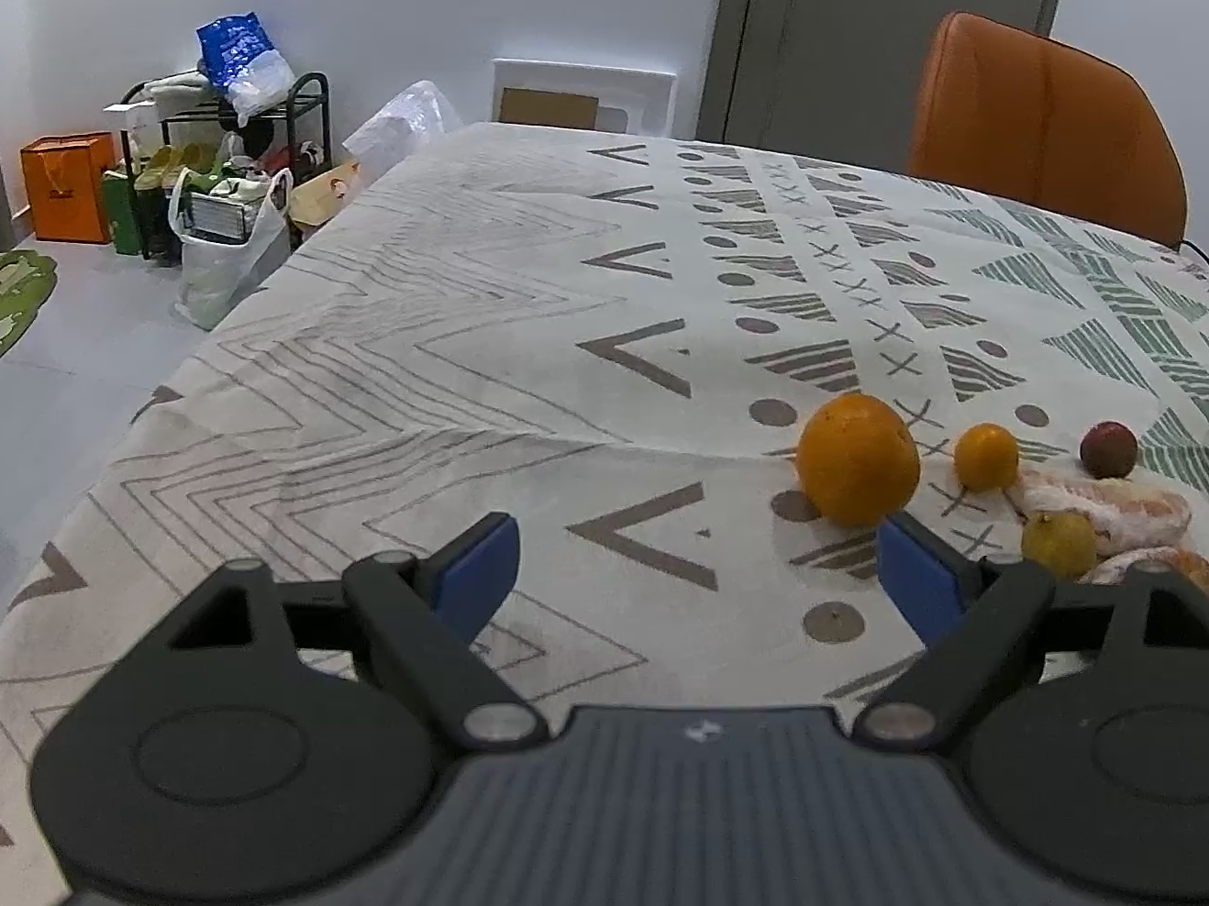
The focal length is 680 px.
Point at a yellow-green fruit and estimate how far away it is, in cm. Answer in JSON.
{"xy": [1057, 541], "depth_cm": 19.3}
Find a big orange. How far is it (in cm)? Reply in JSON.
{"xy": [858, 467], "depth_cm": 19.5}
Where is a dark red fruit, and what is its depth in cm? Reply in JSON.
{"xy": [1108, 450], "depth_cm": 24.3}
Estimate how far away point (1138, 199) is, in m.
0.779
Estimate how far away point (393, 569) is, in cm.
9.4
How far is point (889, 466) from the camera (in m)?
0.196
